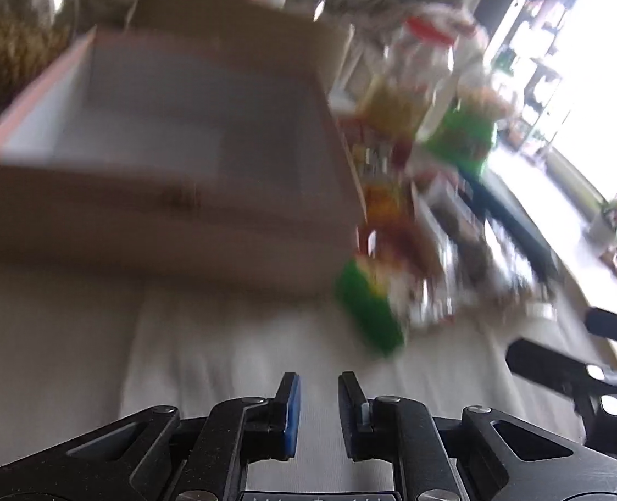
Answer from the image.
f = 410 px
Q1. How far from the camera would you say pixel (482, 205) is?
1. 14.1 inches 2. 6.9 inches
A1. 1.

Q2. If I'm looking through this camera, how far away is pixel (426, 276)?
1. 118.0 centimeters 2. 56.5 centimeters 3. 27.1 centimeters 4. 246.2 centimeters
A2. 3.

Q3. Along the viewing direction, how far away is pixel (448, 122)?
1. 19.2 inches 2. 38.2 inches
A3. 1.

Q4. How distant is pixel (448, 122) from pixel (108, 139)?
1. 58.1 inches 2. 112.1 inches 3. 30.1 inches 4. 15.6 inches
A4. 4.

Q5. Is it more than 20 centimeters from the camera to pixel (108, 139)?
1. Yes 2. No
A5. 1.

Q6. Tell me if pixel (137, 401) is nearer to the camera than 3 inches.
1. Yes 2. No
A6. 2.

